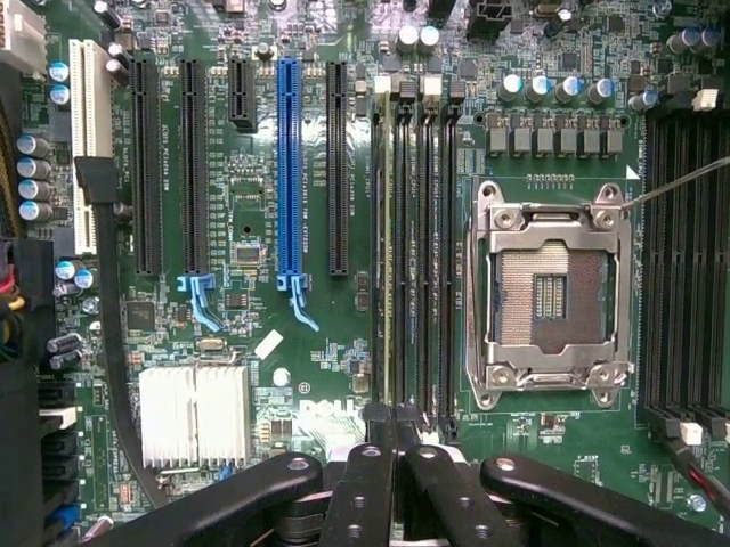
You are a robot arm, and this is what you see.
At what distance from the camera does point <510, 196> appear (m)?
roughly 0.200 m
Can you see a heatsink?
yep
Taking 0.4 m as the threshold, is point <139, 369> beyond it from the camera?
nope
